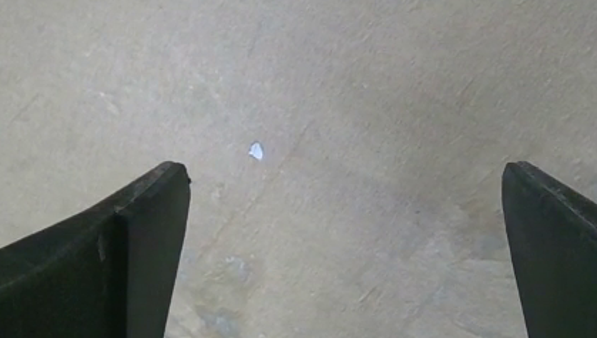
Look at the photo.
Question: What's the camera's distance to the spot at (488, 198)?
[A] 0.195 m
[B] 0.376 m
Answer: [A] 0.195 m

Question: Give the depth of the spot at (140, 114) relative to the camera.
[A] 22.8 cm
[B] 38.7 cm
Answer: [A] 22.8 cm

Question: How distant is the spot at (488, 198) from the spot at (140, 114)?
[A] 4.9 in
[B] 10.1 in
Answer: [A] 4.9 in

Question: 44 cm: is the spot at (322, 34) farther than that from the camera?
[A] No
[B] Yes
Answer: [A] No

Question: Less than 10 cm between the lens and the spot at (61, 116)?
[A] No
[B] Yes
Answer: [A] No

